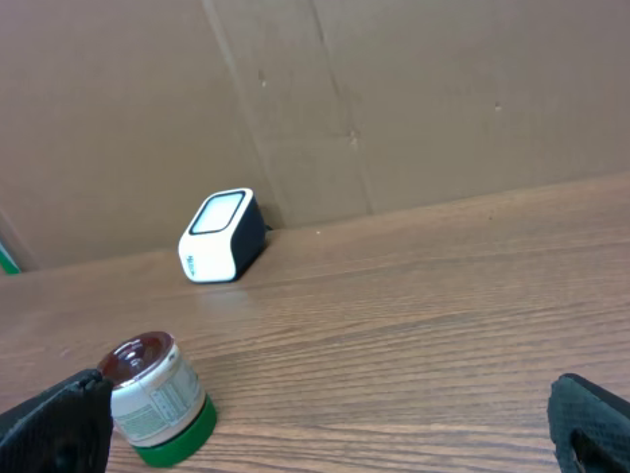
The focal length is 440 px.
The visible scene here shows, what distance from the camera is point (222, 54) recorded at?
606 millimetres

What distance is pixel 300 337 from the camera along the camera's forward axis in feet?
1.42

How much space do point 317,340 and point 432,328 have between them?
0.366 feet

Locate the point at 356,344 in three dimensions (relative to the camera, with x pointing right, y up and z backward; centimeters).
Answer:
(3.8, -9.8, -39.7)

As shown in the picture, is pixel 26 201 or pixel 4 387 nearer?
pixel 4 387

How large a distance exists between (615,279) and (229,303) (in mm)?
409

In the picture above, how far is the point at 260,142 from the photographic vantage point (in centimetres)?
65.5

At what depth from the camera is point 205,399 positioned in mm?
359

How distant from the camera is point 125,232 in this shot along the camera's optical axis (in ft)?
2.77

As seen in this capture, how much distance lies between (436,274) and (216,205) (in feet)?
1.11

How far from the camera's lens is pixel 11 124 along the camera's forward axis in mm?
803

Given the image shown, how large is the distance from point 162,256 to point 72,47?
35.0 centimetres

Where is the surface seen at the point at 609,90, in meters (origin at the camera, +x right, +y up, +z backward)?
(0.343, 0.169, -0.484)

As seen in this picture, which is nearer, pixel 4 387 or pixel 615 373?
pixel 615 373

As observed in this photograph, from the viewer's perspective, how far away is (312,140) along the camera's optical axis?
2.059ft

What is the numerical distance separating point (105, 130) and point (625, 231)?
29.45 inches

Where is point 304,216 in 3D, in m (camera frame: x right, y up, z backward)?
(-0.014, 0.032, -0.694)

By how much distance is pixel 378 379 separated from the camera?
350 millimetres

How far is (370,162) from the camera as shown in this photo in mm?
617

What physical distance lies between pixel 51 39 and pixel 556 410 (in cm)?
81.9

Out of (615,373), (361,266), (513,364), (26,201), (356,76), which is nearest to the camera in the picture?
(615,373)

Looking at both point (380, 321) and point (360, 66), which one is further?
point (360, 66)

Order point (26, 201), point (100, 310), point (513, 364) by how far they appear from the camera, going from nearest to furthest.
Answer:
point (513, 364), point (100, 310), point (26, 201)
